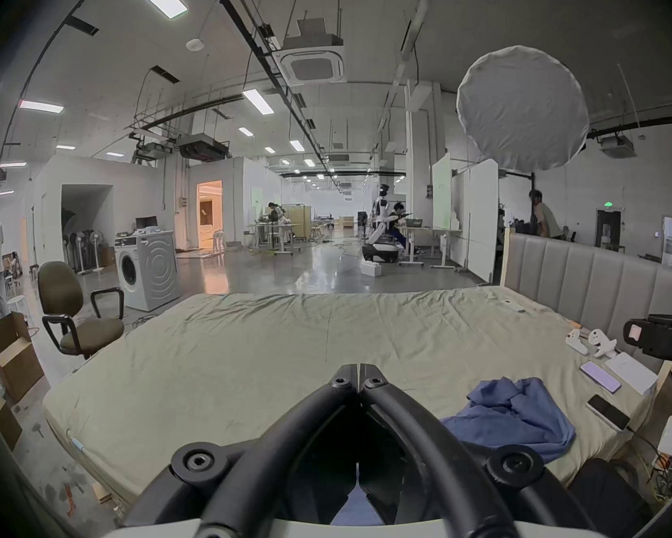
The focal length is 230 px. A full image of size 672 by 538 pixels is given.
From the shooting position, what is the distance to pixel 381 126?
6.736 metres

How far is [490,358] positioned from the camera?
1.894ft

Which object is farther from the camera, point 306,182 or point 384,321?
point 306,182

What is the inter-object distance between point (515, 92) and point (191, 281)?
459.3 centimetres

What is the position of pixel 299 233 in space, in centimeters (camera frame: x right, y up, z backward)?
(-120.3, 118.2, -753.0)

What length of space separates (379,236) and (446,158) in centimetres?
202.9

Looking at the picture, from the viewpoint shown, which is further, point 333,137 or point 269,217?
point 333,137

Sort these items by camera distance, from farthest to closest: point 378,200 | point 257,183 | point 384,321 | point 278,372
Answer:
point 257,183 → point 378,200 → point 384,321 → point 278,372

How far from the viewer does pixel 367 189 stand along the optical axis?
7415 mm

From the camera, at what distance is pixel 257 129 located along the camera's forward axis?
683.3cm

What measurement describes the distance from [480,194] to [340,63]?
2.874m

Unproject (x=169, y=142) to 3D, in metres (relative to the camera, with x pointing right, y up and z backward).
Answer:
(-5.409, 3.938, -5.449)

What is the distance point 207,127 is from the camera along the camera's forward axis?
19.381 feet

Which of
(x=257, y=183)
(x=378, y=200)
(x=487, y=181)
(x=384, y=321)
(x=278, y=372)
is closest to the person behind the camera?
(x=278, y=372)

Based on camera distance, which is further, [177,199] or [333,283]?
[177,199]

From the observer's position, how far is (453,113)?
547.1cm

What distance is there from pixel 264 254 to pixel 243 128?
4.732m

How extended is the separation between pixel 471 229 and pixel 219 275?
4.393m

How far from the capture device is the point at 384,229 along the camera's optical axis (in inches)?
174.83

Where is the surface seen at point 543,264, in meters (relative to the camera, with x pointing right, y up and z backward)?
(1.056, 0.018, -0.857)

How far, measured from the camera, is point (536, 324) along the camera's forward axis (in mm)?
711

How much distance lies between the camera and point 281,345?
0.749 meters

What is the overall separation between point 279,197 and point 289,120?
2.629 metres
